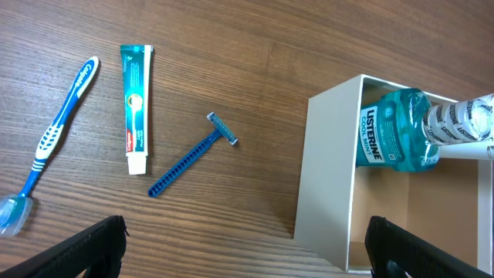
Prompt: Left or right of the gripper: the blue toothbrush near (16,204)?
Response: left

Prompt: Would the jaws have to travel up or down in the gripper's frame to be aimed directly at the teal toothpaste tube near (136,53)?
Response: up

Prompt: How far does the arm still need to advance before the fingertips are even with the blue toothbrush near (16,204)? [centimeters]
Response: around 10.7 cm

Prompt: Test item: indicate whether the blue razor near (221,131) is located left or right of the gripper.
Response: left

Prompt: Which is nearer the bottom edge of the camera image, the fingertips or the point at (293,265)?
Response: the point at (293,265)

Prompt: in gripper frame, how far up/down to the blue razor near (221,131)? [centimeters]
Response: 4.6 cm down

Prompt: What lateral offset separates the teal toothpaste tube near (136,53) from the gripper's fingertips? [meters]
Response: 0.122 m to the left

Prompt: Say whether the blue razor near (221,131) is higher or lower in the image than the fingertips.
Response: higher

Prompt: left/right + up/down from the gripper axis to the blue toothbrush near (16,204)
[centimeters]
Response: 21.1 cm to the left and 8.1 cm down

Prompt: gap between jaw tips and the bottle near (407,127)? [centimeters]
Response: around 19.0 cm

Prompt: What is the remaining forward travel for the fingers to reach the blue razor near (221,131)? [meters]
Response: around 0.191 m

